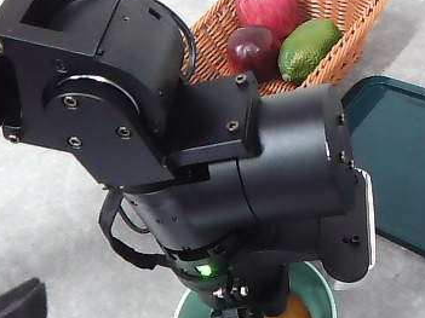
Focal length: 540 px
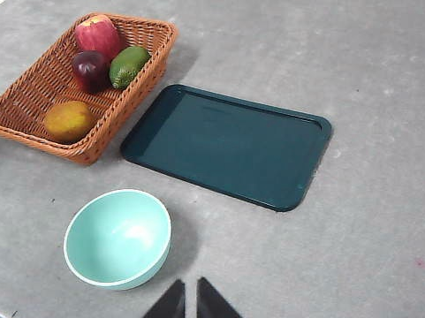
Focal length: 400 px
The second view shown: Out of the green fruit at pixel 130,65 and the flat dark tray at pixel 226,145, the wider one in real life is the flat dark tray.
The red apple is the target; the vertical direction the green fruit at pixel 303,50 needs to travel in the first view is up.
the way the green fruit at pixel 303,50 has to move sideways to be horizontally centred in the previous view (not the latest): left.
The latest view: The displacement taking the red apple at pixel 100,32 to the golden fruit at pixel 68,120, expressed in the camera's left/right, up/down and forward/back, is 3 centimetres left, 15 centimetres down and 8 centimetres back.
